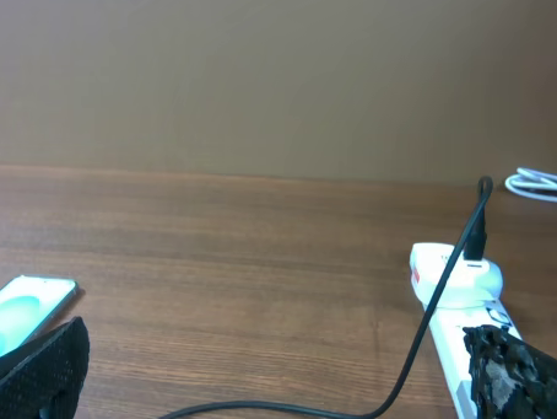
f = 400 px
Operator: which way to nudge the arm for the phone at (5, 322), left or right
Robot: left
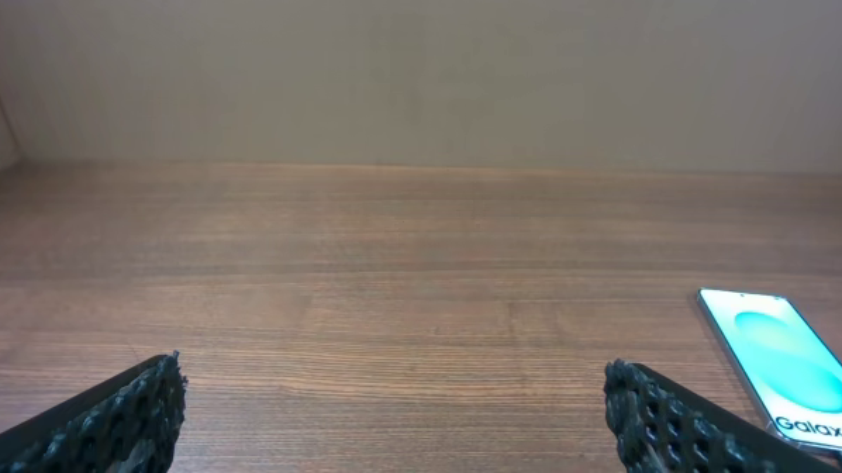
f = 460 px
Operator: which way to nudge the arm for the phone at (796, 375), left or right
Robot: right
